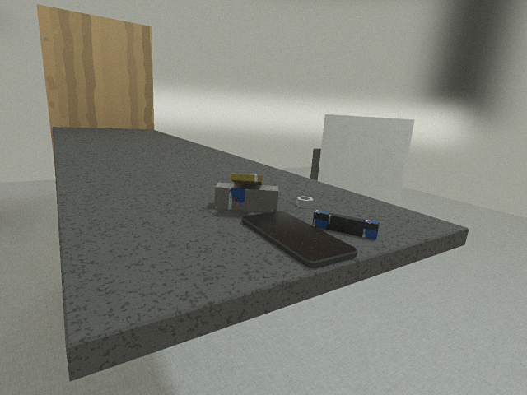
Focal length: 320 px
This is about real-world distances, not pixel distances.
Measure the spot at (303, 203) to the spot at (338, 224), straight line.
About 0.109 m.

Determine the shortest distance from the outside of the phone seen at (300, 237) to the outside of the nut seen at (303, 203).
About 0.062 m.

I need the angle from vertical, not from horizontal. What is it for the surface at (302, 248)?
About 90 degrees.

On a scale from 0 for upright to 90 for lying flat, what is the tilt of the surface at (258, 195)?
About 0 degrees.

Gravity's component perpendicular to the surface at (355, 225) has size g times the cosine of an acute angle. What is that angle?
About 90 degrees.

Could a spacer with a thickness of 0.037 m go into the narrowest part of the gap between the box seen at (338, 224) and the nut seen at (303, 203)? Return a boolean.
True

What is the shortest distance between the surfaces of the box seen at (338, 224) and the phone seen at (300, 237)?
About 0.011 m.

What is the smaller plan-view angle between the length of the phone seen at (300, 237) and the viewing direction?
About 33 degrees.

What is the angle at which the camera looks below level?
About 15 degrees.

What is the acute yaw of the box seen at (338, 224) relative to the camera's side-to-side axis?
About 26 degrees.

